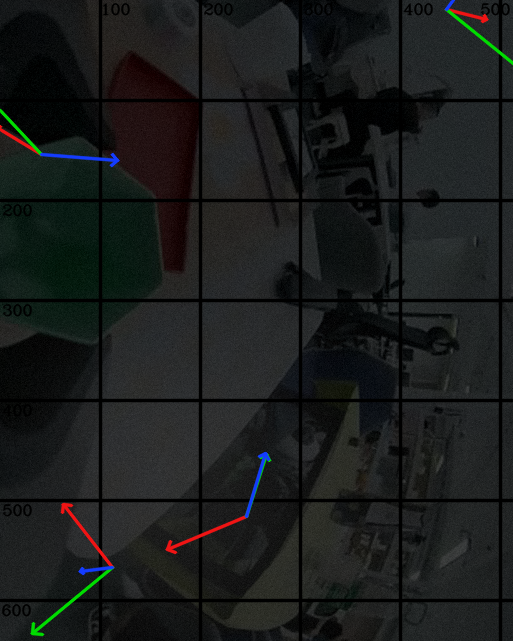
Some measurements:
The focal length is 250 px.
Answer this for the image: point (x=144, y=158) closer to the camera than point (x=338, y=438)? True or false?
true
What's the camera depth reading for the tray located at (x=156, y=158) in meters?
approx. 0.187 m
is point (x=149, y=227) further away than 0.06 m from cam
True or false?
true
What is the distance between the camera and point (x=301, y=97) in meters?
approx. 1.708 m
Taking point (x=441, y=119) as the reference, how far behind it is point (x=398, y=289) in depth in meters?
approx. 3.293 m
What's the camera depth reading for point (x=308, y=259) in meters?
approx. 0.514 m
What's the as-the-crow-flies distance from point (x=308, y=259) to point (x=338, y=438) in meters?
approx. 0.440 m
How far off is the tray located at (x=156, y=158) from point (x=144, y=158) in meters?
approx. 0.013 m
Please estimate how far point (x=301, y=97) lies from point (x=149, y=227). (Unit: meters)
approx. 2.583 m
